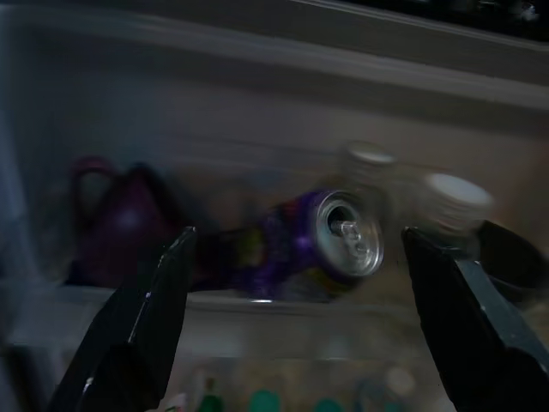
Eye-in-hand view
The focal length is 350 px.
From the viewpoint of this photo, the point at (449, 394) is 8 cm away.
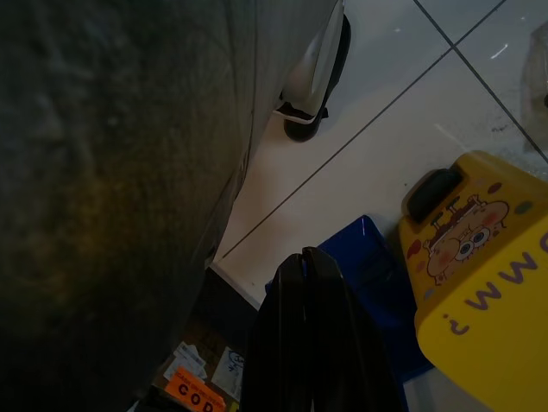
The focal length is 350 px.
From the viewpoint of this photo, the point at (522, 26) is 51 cm away.
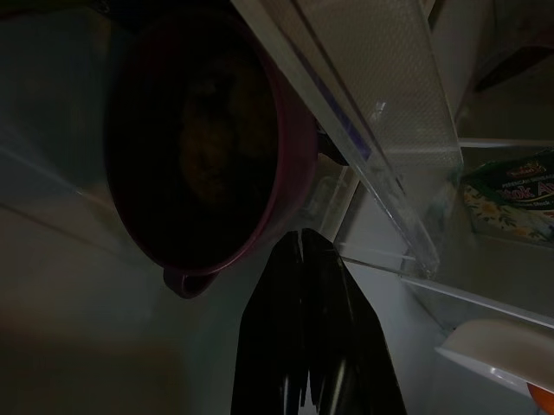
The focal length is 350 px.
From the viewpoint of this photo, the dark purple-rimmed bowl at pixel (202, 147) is 22 cm away.
